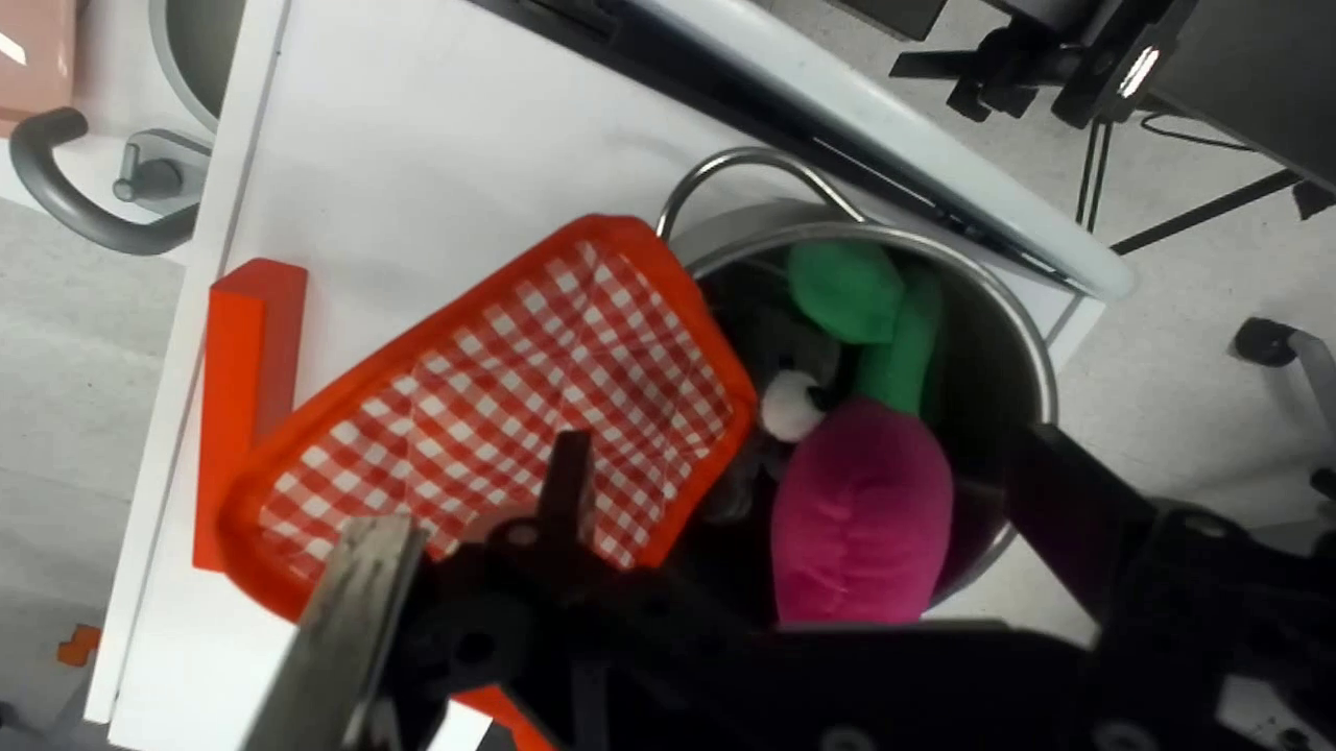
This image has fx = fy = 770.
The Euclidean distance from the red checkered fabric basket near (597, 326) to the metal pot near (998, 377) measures 113 mm.
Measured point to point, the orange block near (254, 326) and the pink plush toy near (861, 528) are 163 mm apart.
